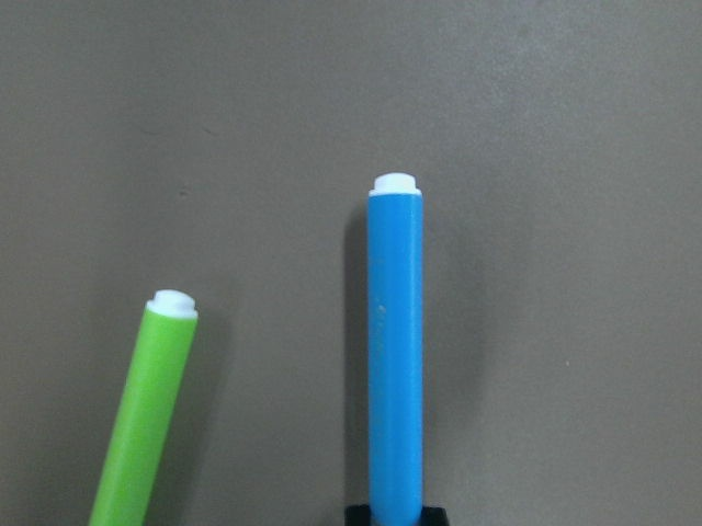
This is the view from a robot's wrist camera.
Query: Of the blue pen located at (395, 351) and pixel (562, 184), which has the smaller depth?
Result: That would be the blue pen located at (395, 351).
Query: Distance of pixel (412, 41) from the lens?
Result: I'd say 7.3 inches.
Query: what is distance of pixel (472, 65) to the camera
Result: Close to 7.3 inches.
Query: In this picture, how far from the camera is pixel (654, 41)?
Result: Its depth is about 7.3 inches.
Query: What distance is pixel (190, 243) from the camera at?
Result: The depth is 7.3 inches.
